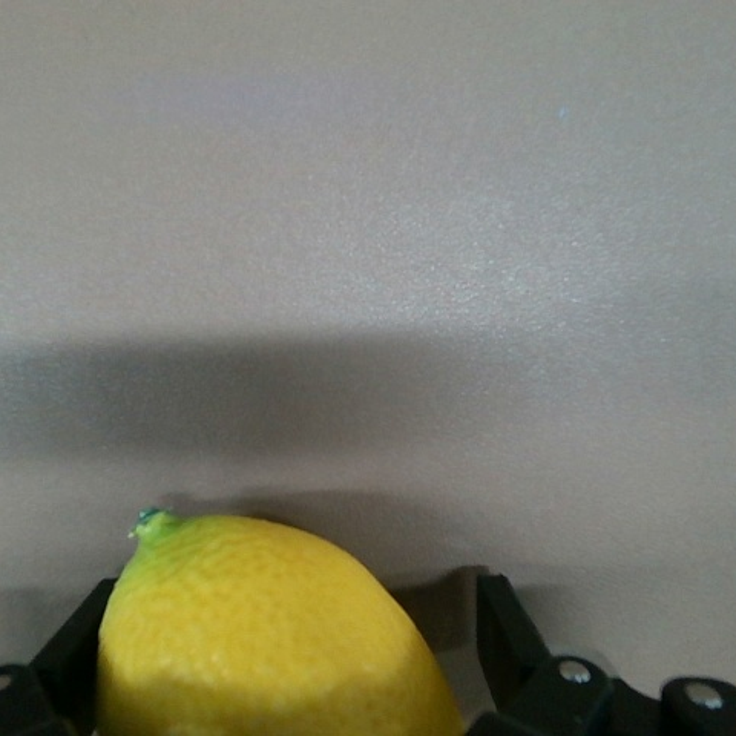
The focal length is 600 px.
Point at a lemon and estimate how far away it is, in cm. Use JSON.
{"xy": [244, 627], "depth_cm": 10.7}
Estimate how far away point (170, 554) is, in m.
0.123
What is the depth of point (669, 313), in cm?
14.1
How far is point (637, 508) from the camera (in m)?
0.144
